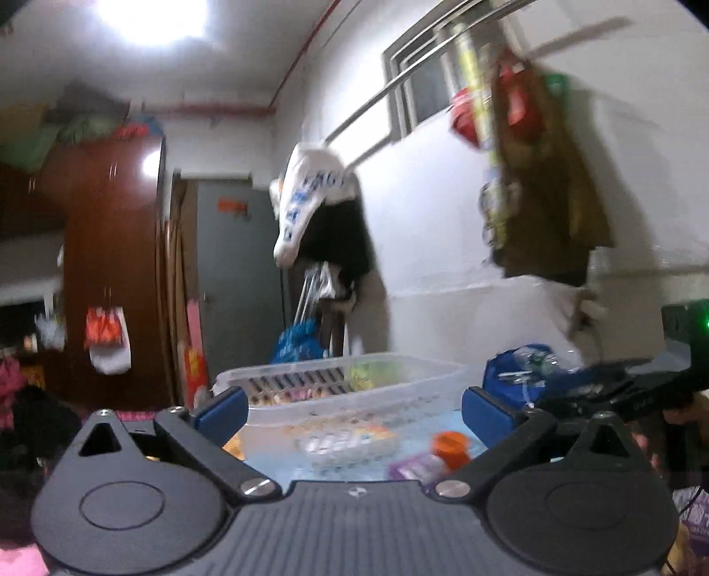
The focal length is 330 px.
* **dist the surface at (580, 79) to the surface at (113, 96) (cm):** 337
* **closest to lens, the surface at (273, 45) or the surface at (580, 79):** surface at (580, 79)
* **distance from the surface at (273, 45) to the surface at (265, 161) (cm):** 119
